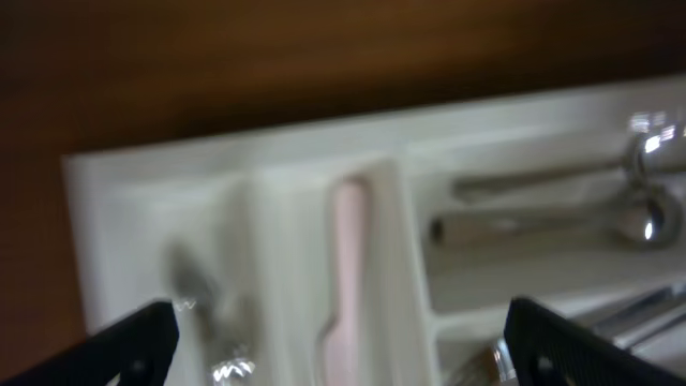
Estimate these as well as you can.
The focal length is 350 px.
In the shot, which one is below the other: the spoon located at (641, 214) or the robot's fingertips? the robot's fingertips
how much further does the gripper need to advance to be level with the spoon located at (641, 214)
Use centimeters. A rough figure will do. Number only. 13
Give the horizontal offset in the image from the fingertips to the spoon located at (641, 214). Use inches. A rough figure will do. 8 to the right
